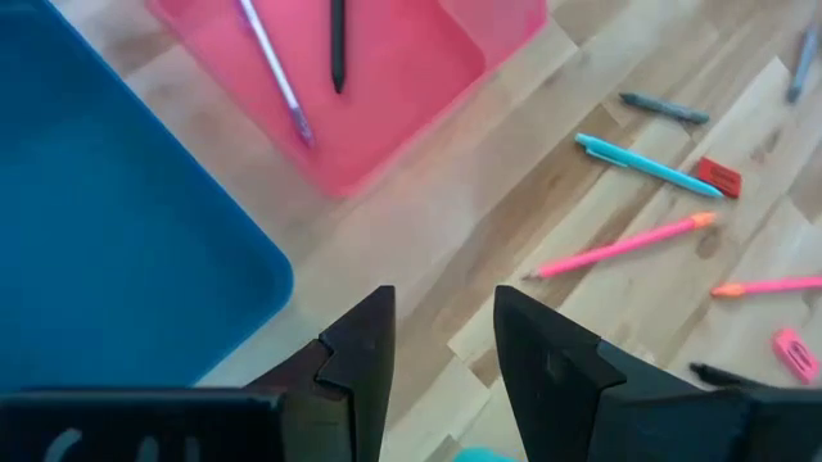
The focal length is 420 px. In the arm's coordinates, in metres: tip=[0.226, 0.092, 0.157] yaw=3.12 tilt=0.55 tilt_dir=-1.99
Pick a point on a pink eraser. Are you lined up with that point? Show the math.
Pink eraser: at (791, 350)
Spot straight below the gripper: (369, 303)
Gap right in the image ≈ 0.363 m
Gap up in the image ≈ -0.041 m
Image right, in the arm's axes = (cos(yaw), sin(yaw)) = (cos(3.12), sin(3.12)) = (-1.000, 0.022)
Image up, in the arm's axes = (-sin(yaw), cos(yaw)) = (-0.022, -1.000)
Move = gap right * image right + gap up * image up = 0.363 * (-1.000, 0.022) + (-0.041) * (-0.022, -1.000) = (-0.362, 0.049) m
New position = tip + move = (0.226, 0.092) + (-0.362, 0.049) = (-0.136, 0.141) m
Length of the move = sqrt((-0.362)^2 + 0.049^2) = 0.365 m
Lined up (within 0.02 m)? 0.365 >= 0.02, so no
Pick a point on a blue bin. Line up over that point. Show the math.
Blue bin: at (147, 276)
Spot straight below the gripper: (369, 303)
Gap right in the image ≈ -0.135 m
Gap up in the image ≈ 0.015 m
Image right, in the arm's axes = (cos(yaw), sin(yaw)) = (cos(3.12), sin(3.12)) = (-1.000, 0.022)
Image up, in the arm's axes = (-sin(yaw), cos(yaw)) = (-0.022, -1.000)
Move = gap right * image right + gap up * image up = -0.135 * (-1.000, 0.022) + 0.015 * (-0.022, -1.000) = (0.135, -0.018) m
New position = tip + move = (0.226, 0.092) + (0.135, -0.018) = (0.361, 0.074) m
Length of the move = sqrt(0.135^2 + (-0.018)^2) = 0.136 m
Lined up to begin with (within 0.02 m)? 0.136 >= 0.02, so no
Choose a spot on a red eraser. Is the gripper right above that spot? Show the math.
Red eraser: at (717, 175)
Spot straight below the gripper: (369, 303)
Gap right in the image ≈ 0.301 m
Gap up in the image ≈ 0.110 m
Image right, in the arm's axes = (cos(yaw), sin(yaw)) = (cos(3.12), sin(3.12)) = (-1.000, 0.022)
Image up, in the arm's axes = (-sin(yaw), cos(yaw)) = (-0.022, -1.000)
Move = gap right * image right + gap up * image up = 0.301 * (-1.000, 0.022) + 0.110 * (-0.022, -1.000) = (-0.303, -0.103) m
New position = tip + move = (0.226, 0.092) + (-0.303, -0.103) = (-0.077, -0.011) m
Length of the move = sqrt((-0.303)^2 + (-0.103)^2) = 0.320 m
Lined up (within 0.02 m)? 0.320 >= 0.02, so no
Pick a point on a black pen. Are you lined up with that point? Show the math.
Black pen: at (338, 21)
Spot straight below the gripper: (369, 303)
Gap right in the image ≈ -0.027 m
Gap up in the image ≈ 0.195 m
Image right, in the arm's axes = (cos(yaw), sin(yaw)) = (cos(3.12), sin(3.12)) = (-1.000, 0.022)
Image up, in the arm's axes = (-sin(yaw), cos(yaw)) = (-0.022, -1.000)
Move = gap right * image right + gap up * image up = -0.027 * (-1.000, 0.022) + 0.195 * (-0.022, -1.000) = (0.023, -0.196) m
New position = tip + move = (0.226, 0.092) + (0.023, -0.196) = (0.249, -0.104) m
Length of the move = sqrt(0.023^2 + (-0.196)^2) = 0.197 m
Lined up (within 0.02 m)? 0.197 >= 0.02, so no
